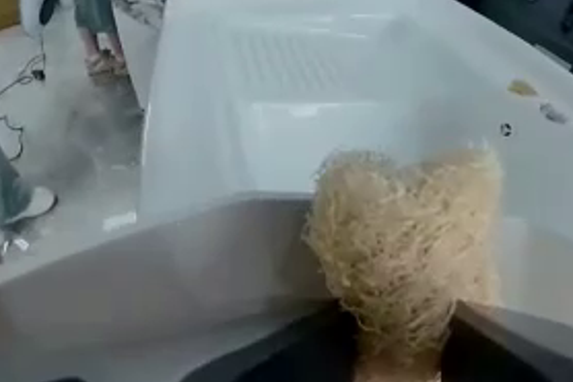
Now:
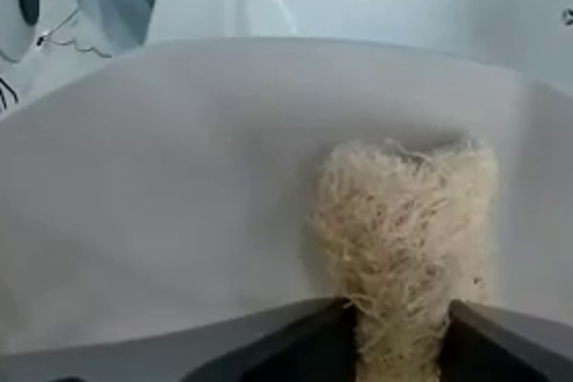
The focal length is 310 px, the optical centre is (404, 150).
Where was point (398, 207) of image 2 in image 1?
moved
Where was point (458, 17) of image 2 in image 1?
[412, 133]
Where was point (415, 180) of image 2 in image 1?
moved
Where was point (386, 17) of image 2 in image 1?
[352, 134]
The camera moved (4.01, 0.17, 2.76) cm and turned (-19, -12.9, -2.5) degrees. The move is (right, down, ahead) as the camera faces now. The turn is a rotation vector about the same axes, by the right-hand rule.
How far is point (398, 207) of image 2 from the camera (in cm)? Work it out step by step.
In image 1: it moved, so can't triangulate
Depth by eye ≈ 8.7 cm
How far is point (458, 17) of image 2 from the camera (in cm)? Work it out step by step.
In image 1: (412, 133)
Lens distortion: too large to triangulate
Depth by eye ≈ 32.4 cm
